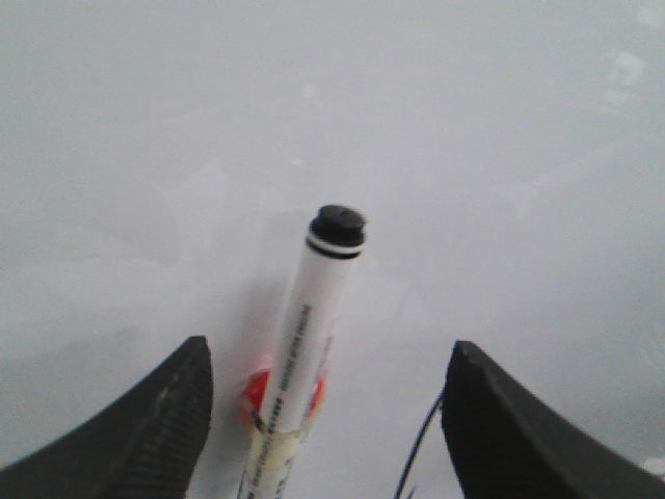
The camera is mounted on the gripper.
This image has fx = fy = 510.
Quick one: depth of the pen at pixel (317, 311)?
128 mm
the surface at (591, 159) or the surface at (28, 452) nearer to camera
The surface at (28, 452)
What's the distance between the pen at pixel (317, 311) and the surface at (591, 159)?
108 mm
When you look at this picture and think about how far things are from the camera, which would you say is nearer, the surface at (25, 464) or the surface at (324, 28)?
The surface at (25, 464)
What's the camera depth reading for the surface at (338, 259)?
122 mm
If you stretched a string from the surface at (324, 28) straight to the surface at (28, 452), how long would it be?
139 mm
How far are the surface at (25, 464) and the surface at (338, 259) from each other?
73 mm
